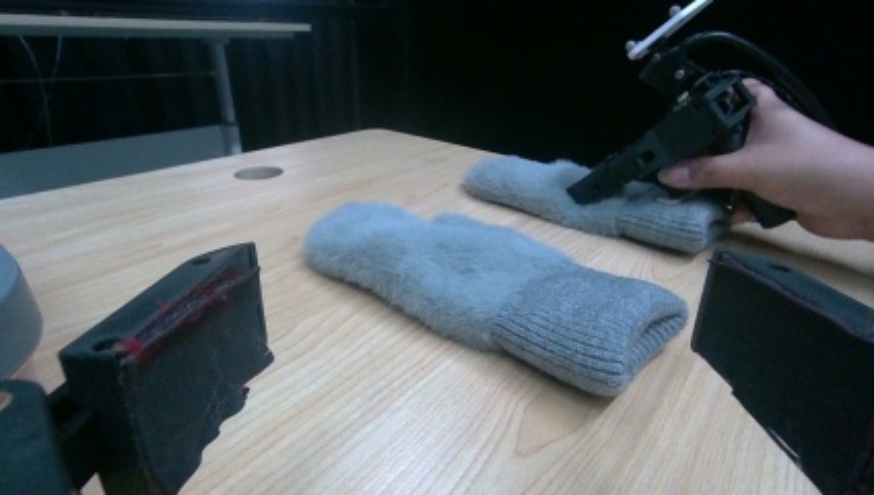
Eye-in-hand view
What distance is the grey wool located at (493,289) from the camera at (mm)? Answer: 230 millimetres
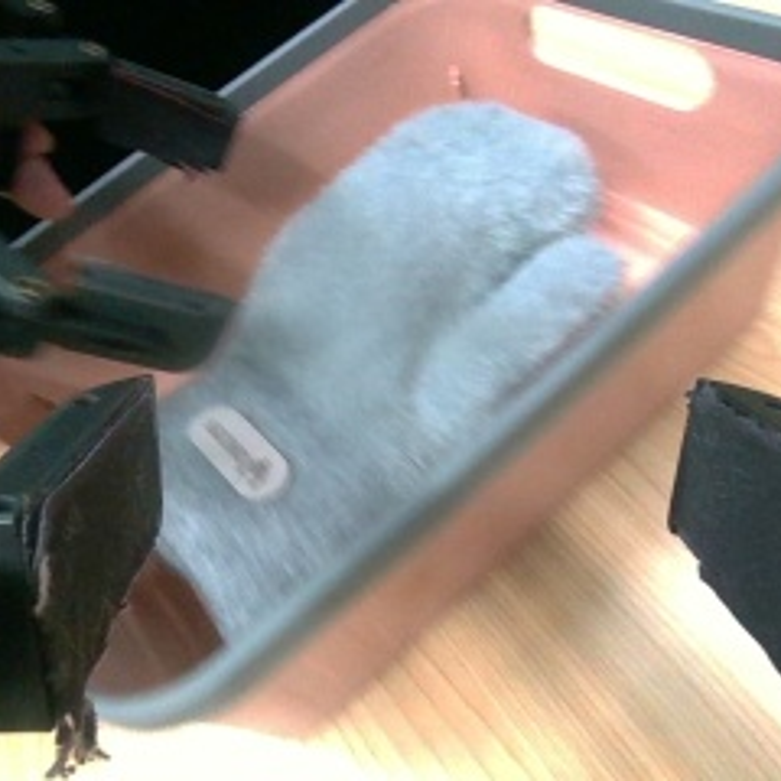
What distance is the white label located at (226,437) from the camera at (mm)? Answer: 208 millimetres
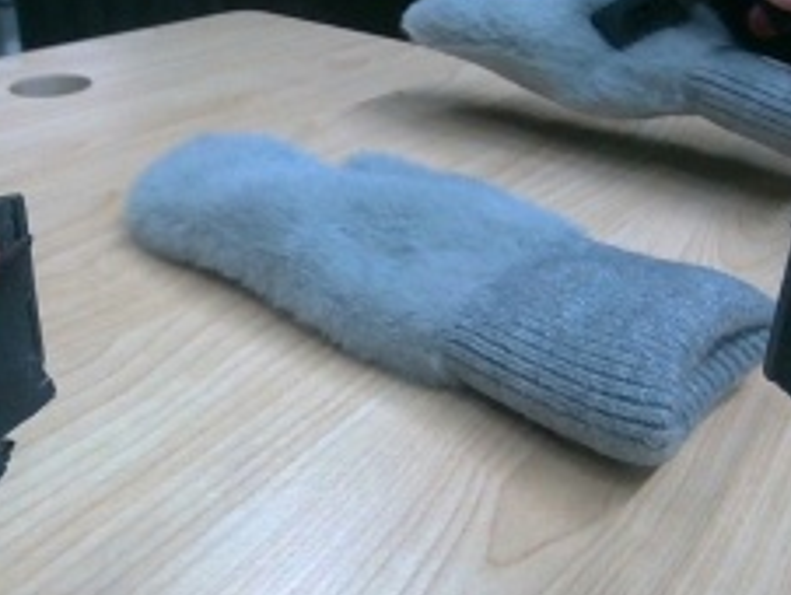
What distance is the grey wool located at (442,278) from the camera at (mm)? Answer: 231 millimetres
